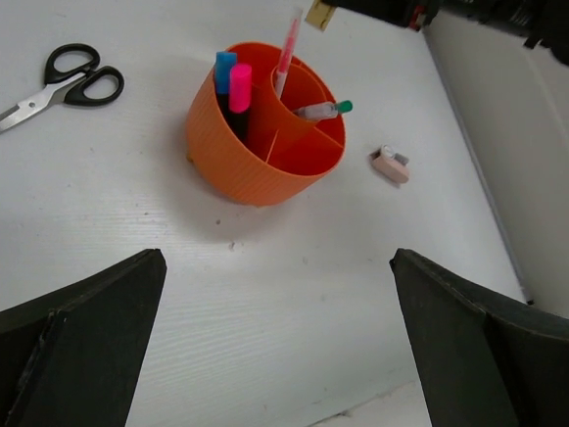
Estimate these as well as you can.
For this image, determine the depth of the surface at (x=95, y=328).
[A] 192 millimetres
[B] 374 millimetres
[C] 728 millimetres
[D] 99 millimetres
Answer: [D]
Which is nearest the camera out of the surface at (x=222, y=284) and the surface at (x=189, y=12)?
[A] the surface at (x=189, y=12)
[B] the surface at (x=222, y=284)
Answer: [B]
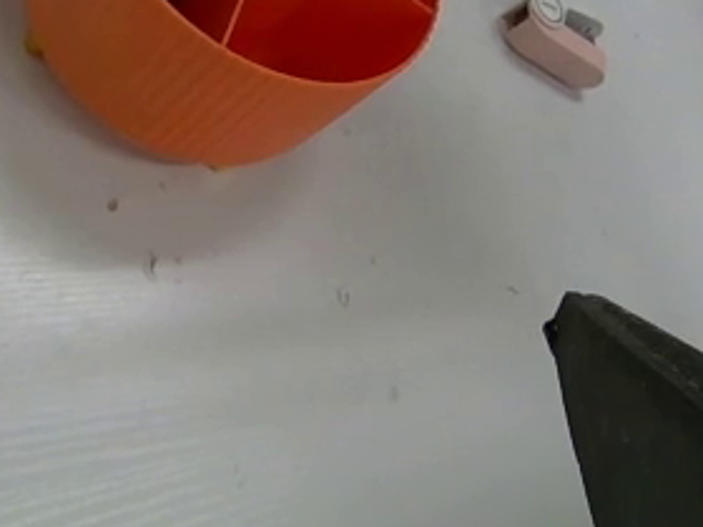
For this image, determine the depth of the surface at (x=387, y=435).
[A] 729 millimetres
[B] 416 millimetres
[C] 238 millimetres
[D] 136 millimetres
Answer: [B]
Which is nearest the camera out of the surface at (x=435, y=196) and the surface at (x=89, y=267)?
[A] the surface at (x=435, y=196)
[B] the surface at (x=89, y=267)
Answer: [B]
